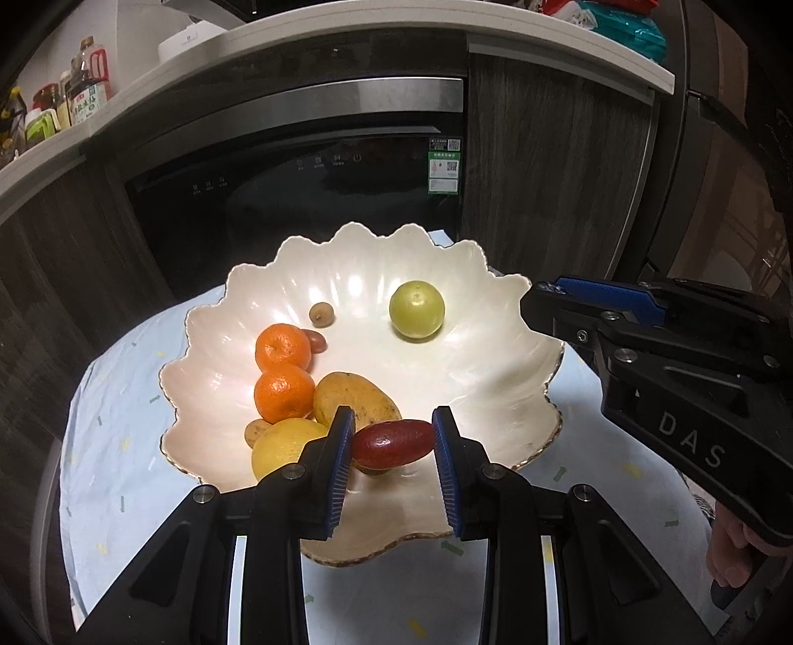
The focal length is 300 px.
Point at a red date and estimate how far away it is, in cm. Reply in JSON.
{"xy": [394, 443], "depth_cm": 10.4}
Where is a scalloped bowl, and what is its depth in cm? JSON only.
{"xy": [495, 307], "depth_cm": 24.0}
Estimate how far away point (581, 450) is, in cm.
18.5
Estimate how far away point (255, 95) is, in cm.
28.3
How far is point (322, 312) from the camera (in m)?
0.272
